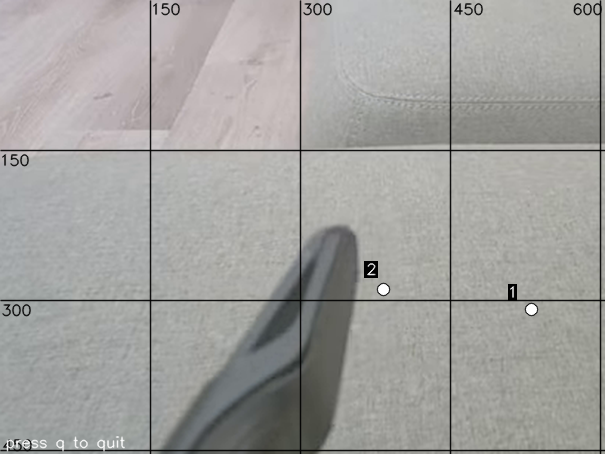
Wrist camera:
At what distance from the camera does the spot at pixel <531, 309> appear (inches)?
Roughly 11.6 inches.

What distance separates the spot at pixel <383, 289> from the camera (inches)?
That's 12.4 inches.

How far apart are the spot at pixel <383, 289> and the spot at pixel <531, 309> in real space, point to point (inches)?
~2.5 inches

